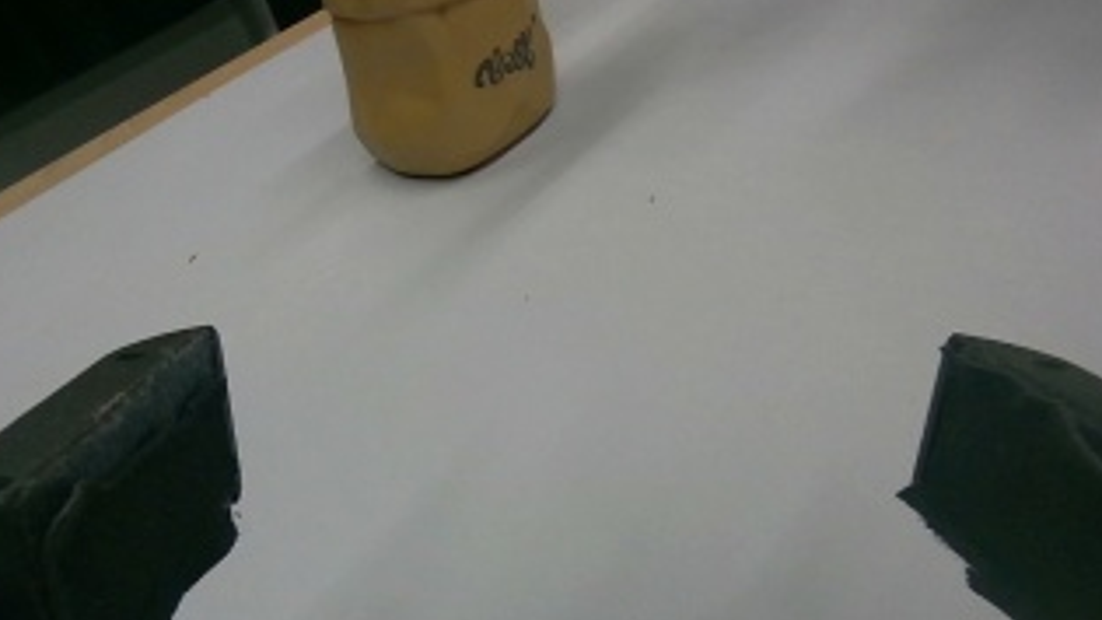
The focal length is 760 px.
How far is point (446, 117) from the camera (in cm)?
27.3
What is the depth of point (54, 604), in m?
0.07
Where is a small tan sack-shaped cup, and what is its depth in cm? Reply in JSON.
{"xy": [442, 36], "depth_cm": 25.8}
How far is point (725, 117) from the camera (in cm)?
28.0
